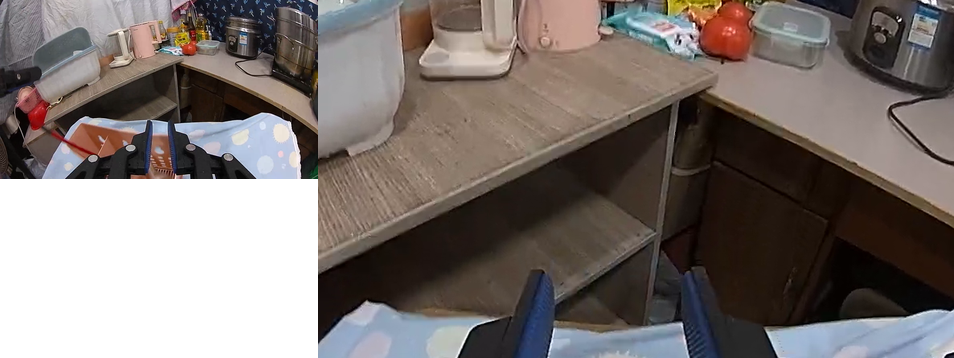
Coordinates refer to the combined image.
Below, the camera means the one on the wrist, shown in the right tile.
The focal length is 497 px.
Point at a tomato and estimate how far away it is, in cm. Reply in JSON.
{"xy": [727, 28], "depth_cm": 85.0}
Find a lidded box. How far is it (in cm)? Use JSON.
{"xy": [788, 32], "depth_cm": 83.4}
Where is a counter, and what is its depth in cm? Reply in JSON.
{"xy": [841, 112], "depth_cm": 73.2}
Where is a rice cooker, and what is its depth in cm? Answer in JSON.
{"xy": [909, 12], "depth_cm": 73.5}
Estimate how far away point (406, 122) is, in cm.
59.6
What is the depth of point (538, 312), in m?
0.103
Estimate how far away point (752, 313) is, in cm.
106.3
